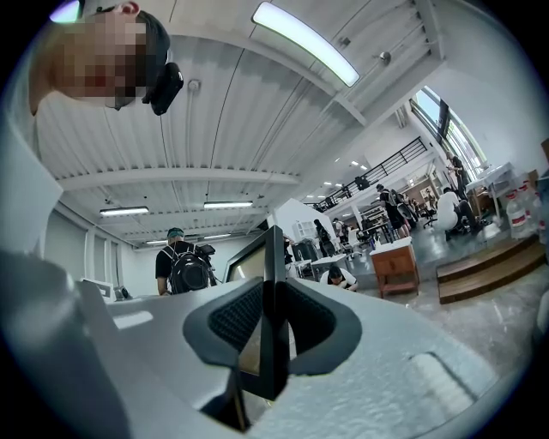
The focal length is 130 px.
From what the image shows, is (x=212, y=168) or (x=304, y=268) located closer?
(x=212, y=168)

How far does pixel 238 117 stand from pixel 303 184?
6.825 feet

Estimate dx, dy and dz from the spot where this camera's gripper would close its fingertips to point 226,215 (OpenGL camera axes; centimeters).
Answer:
(-147.8, 2.3, -370.1)

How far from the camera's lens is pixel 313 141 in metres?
2.019

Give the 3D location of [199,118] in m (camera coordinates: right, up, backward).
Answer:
(-0.881, 1.127, -1.182)

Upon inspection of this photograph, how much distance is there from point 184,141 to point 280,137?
1.367 m

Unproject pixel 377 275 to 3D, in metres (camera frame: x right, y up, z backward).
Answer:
(1.513, -0.904, -1.511)

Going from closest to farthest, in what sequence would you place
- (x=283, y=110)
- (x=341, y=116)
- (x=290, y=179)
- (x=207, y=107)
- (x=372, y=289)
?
1. (x=207, y=107)
2. (x=283, y=110)
3. (x=341, y=116)
4. (x=372, y=289)
5. (x=290, y=179)

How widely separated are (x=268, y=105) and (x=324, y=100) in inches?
29.50

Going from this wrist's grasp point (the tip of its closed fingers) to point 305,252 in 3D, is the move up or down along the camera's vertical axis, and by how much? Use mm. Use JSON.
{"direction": "down", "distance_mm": 1015}

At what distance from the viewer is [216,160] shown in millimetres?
1911

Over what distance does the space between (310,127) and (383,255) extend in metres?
2.156

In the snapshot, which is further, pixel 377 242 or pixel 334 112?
pixel 377 242

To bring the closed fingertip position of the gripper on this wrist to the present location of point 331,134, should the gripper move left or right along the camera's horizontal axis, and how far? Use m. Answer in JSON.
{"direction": "right", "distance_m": 0.990}

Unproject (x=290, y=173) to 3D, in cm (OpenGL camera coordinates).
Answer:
(35.7, 93.0, -283.5)

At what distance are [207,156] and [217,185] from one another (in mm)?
848

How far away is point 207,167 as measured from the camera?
6.493 ft

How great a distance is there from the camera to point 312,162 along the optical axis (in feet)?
8.474

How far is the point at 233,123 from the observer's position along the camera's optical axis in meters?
1.399

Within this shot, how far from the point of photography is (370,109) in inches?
55.51

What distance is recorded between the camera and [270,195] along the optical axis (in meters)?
3.601

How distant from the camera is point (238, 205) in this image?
2919 millimetres

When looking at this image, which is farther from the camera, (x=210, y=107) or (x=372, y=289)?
(x=372, y=289)

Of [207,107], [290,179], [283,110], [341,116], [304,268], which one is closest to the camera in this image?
[207,107]

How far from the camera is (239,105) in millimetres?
1194

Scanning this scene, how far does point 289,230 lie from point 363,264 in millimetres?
2797

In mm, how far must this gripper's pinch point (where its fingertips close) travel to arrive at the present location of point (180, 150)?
2132
